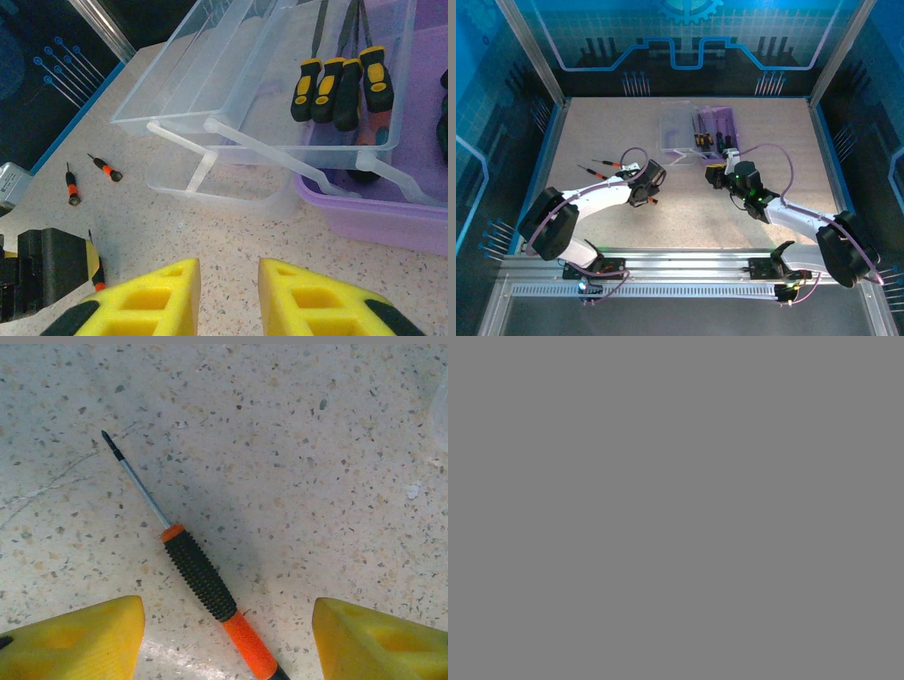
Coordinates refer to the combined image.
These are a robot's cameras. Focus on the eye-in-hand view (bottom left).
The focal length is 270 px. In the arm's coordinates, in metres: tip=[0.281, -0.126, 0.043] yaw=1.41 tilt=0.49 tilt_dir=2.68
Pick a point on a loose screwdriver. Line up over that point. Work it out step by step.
Loose screwdriver: pixel (199, 577)
Where the gripper would land: (219, 592)
Offset right in the picture ≈ -0.008 m
Offset up in the picture ≈ 0.007 m
Picture right, in the arm's axes = (cos(yaw), sin(yaw)) = (cos(1.41), sin(1.41)) = (0.160, 0.987)
Picture up, in the arm's axes = (-sin(yaw), cos(yaw)) = (-0.987, 0.160)
Move = offset right × picture right + offset up × picture up = -0.008 × (0.160, 0.987) + 0.007 × (-0.987, 0.160) = (-0.008, -0.007) m
Goal = tip + move = (0.281, -0.126) + (-0.008, -0.007) = (0.273, -0.133) m
Distance to move = √((-0.008)² + (-0.007)²) = 0.011 m
Lined up before the move (within 0.02 m)? 0.011 < 0.02, so yes
